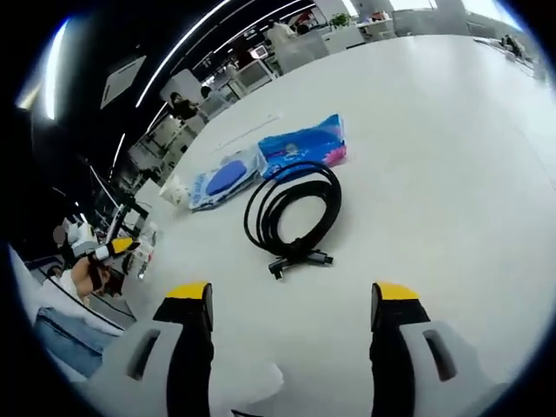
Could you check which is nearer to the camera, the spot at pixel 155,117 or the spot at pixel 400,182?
spot at pixel 400,182
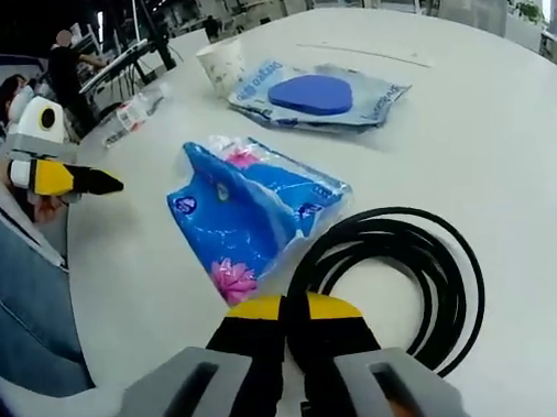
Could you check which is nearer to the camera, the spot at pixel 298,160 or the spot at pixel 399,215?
spot at pixel 399,215
